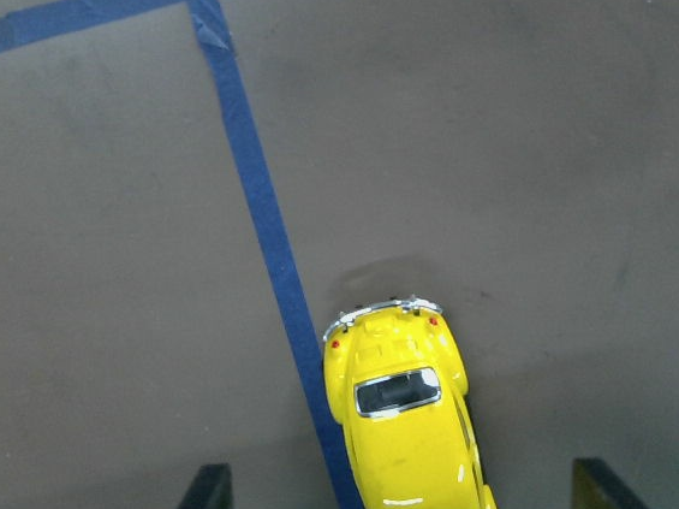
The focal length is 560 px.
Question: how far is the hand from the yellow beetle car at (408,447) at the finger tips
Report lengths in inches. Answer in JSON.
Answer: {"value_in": 0.3}

